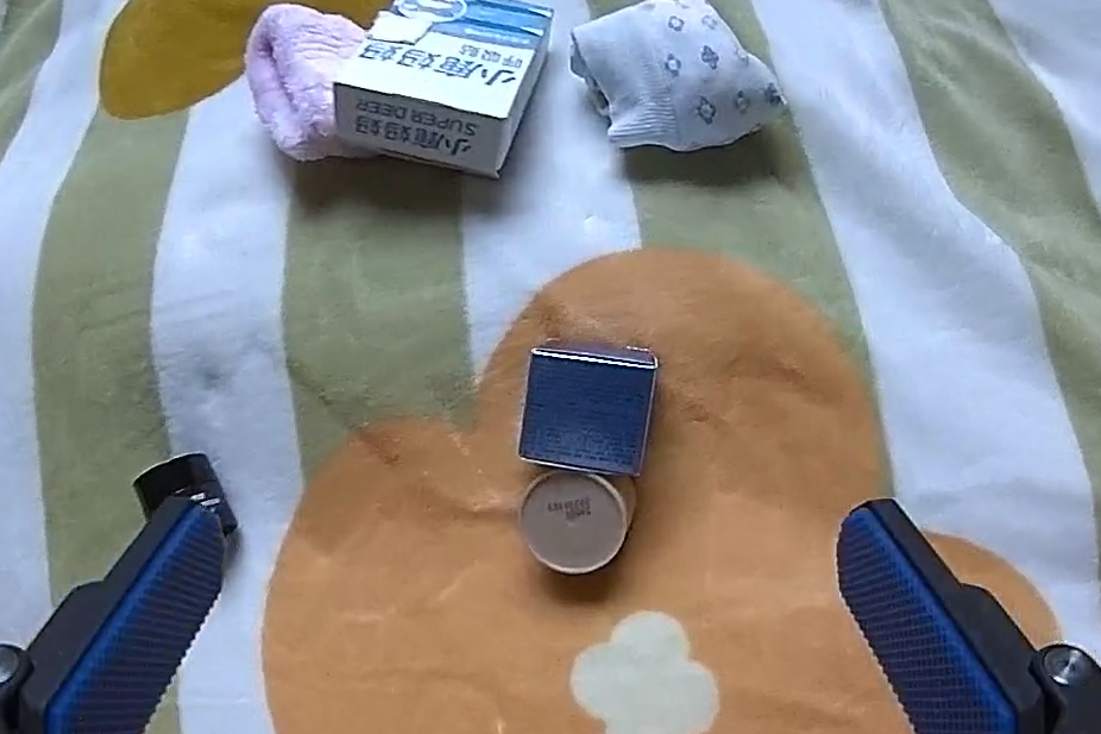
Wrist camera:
Operator: Tell me how far into the scene the small dark blue box sits, measured from the camera. Use centimeters.
Robot: 21.2
Operator: Could a parallel gripper set to 2 centimeters close around the small dark blue box? Reply YES or NO.
Robot: NO
Operator: Estimate depth: the pink sock. Use centimeters.
Robot: 27.4
